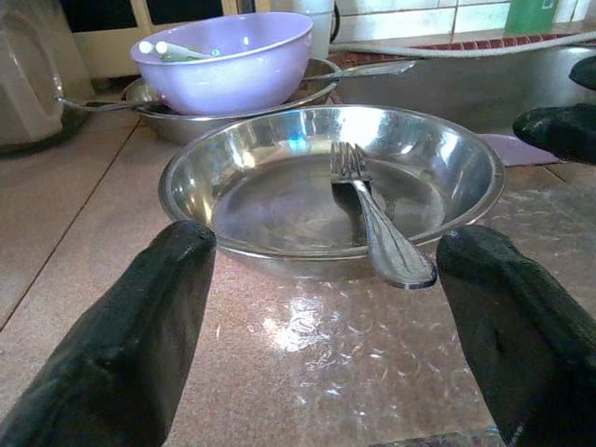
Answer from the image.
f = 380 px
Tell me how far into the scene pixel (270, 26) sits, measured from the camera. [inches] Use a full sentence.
The distance between the lens and pixel (270, 26) is 13.3 inches.

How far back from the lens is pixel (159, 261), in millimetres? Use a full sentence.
Measured from the camera, pixel (159, 261) is 77 millimetres away.

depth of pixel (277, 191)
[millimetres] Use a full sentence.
The camera sees pixel (277, 191) at a depth of 228 millimetres.

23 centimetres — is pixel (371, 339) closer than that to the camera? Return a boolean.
True

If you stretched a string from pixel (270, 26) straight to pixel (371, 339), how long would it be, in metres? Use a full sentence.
The direct distance between pixel (270, 26) and pixel (371, 339) works out to 0.300 metres.

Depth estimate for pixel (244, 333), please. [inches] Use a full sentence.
The camera is separated from pixel (244, 333) by 5.9 inches.

